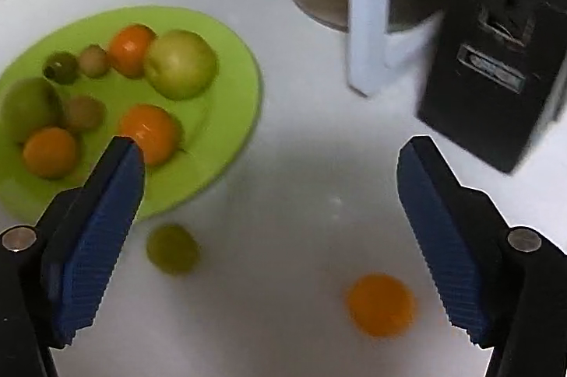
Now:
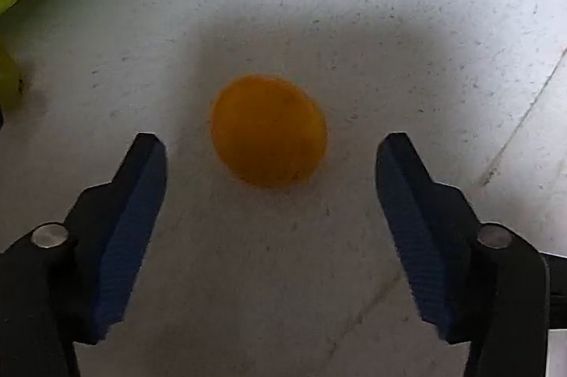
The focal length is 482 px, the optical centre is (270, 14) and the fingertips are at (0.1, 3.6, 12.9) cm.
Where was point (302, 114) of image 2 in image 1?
[401, 295]
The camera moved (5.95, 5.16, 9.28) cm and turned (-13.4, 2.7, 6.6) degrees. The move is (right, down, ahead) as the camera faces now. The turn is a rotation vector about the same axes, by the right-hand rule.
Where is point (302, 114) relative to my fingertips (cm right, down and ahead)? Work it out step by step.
Match in image 1: (401, 295)
Lens distortion: too large to triangulate
Depth by eye ≈ 12.9 cm
Right of the camera = (x − centre x) × depth ÷ focal length = (302 − 270) × 12.9 ÷ 482 = 0.9 cm
Down from the camera = (y − centre y) × depth ÷ focal length = (114 − 14) × 12.9 ÷ 482 = 2.7 cm
From the fingertips = (right, down, depth) − fingertips = (0.9, 2.7, 12.9) − (0.1, 3.6, 12.9) = (0.8, -0.9, 0.0) cm
Between the fingers? yes
